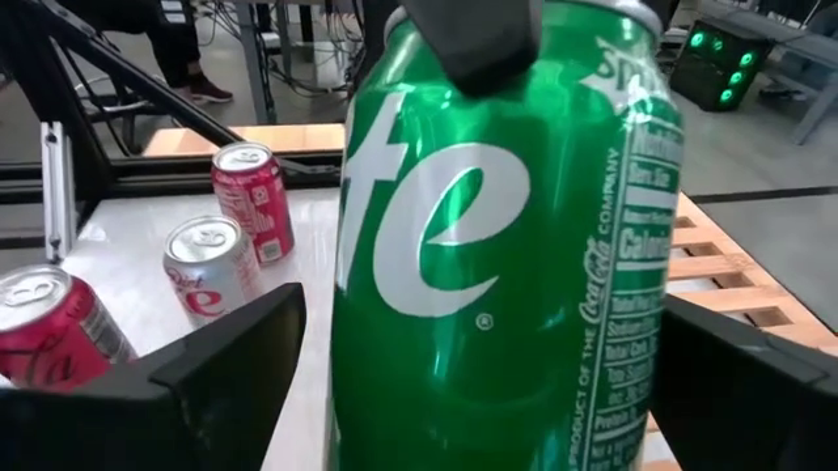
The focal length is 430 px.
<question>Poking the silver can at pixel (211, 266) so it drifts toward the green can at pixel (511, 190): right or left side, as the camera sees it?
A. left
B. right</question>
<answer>A</answer>
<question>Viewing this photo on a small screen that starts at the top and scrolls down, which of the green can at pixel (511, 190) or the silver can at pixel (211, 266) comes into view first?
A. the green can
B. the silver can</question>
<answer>A</answer>
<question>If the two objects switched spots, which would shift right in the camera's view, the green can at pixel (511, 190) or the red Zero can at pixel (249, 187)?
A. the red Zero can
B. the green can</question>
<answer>A</answer>
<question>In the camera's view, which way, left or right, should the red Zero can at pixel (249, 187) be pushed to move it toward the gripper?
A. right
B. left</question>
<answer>A</answer>
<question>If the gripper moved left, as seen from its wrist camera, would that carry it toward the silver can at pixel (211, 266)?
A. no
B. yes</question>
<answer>B</answer>
